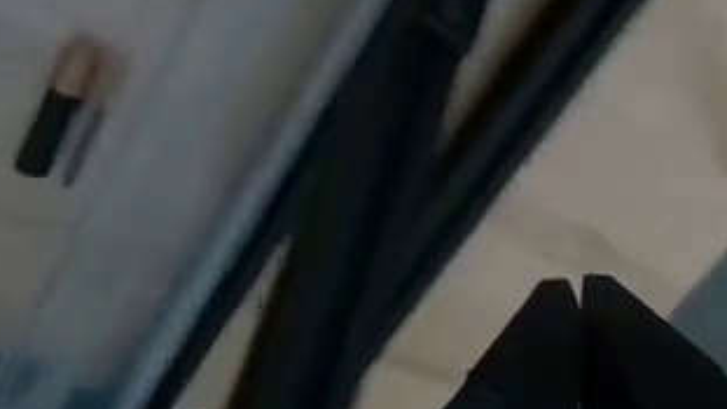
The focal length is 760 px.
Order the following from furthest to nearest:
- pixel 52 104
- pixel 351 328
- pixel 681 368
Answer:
pixel 52 104 > pixel 351 328 > pixel 681 368

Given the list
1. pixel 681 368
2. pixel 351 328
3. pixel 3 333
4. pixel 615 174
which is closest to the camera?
pixel 681 368

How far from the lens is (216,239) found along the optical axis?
0.270m

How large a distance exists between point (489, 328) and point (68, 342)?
0.494 ft

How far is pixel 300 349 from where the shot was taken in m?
0.152

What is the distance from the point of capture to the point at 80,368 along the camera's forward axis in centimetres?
29.5

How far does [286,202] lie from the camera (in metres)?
0.252

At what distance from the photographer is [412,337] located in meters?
0.290

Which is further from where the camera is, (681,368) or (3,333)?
(3,333)

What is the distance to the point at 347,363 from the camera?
0.153 m

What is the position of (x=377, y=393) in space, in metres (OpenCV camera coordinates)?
(0.007, 0.074, 0.303)

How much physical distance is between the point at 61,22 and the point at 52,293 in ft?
0.318

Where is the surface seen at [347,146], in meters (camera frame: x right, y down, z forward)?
(-0.003, -0.013, 0.166)

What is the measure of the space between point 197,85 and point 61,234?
0.230ft

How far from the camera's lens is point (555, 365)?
0.072m

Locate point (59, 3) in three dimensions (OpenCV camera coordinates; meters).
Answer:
(-0.084, -0.057, 0.226)

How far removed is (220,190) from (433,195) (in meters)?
0.071

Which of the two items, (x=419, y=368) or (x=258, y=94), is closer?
(x=258, y=94)

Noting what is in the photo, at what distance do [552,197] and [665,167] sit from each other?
4.2 cm

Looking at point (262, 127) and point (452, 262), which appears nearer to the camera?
point (262, 127)

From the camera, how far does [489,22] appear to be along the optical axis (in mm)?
226

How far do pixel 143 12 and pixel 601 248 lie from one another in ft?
0.573

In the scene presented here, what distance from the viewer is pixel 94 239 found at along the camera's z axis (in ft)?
0.880
